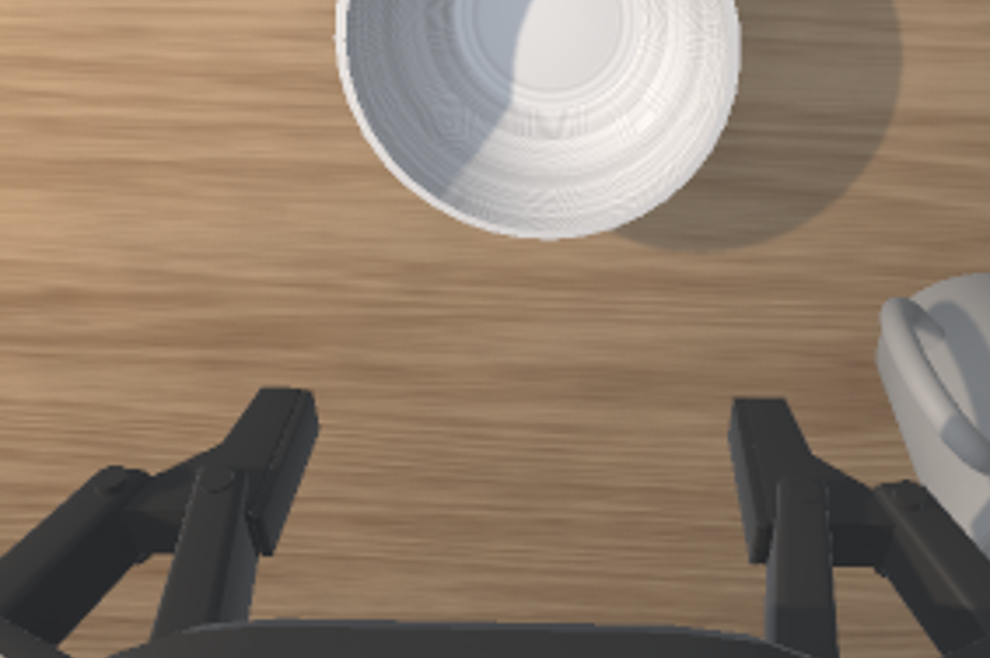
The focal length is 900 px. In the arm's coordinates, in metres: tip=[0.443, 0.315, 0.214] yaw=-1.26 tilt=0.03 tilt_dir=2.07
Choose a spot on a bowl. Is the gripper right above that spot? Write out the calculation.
Bowl: pixel (536, 40)
Where the gripper would land: (574, 54)
Gap right in the image ~ -0.012 m
Gap up in the image ~ 0.004 m
Image right, in the arm's axes = (cos(yaw), sin(yaw)) = (cos(-1.26), sin(-1.26)) = (0.306, -0.952)
Image up, in the arm's axes = (-sin(yaw), cos(yaw)) = (0.952, 0.306)
Move = gap right * image right + gap up * image up = -0.012 * (0.306, -0.952) + 0.004 * (0.952, 0.306) = (0.000, 0.013) m
New position = tip + move = (0.443, 0.315) + (0.000, 0.013) = (0.443, 0.328) m
Distance to move = sqrt(0.000**2 + 0.013**2) = 0.013 m
Lined up (within 0.02 m)? 0.013 < 0.02, so yes
